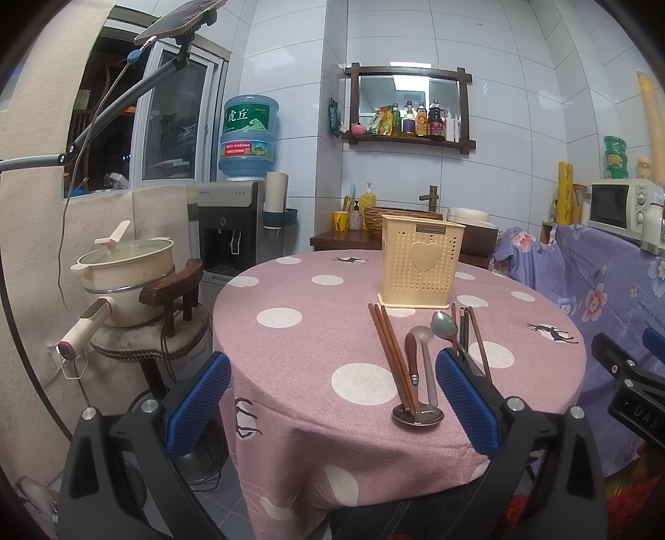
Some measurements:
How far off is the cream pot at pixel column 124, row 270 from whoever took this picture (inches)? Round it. About 16 in from the camera.
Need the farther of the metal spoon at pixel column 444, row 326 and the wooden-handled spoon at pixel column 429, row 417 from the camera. The metal spoon, by depth.
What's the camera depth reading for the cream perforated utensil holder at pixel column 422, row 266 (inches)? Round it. It's about 16 in away.
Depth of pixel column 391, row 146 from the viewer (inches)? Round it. About 52 in.
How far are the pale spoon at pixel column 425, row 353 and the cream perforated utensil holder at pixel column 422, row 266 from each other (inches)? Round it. 7 in
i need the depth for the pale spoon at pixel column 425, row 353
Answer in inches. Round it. Close to 12 in.
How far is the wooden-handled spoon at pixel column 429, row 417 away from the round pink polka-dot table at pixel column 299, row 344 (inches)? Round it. approx 7 in
